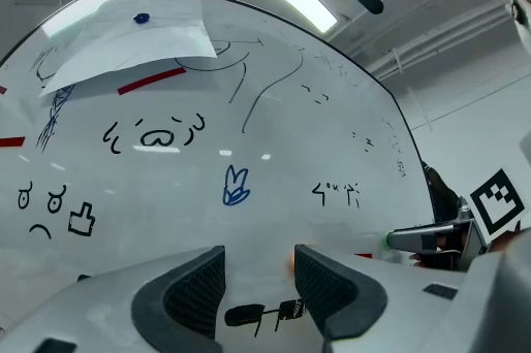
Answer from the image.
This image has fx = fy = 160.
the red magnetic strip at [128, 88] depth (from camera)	12.6 cm
